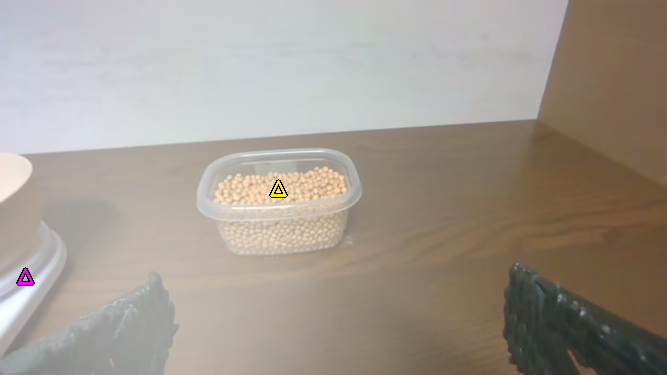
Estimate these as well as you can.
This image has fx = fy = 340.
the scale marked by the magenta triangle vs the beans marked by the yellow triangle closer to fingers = the beans
